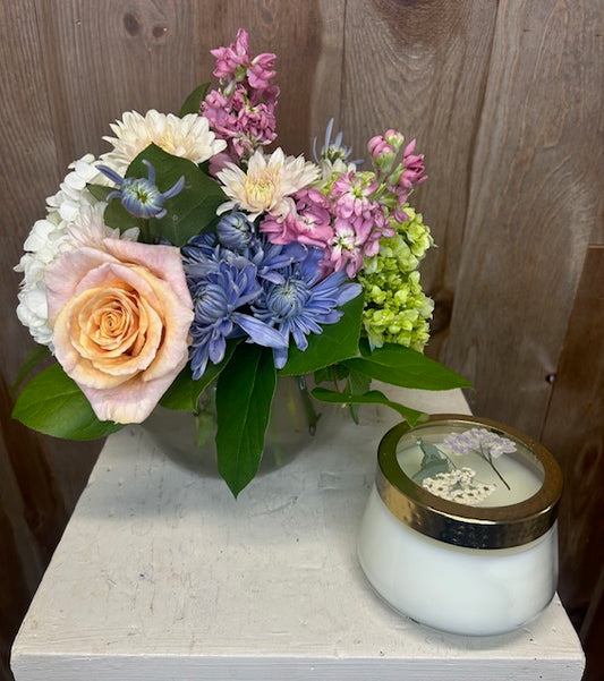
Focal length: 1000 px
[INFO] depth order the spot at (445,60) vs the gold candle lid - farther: The spot at (445,60)
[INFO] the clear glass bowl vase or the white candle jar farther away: The clear glass bowl vase
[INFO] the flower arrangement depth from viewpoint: 20.5 inches
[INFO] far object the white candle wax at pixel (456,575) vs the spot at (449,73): The spot at (449,73)
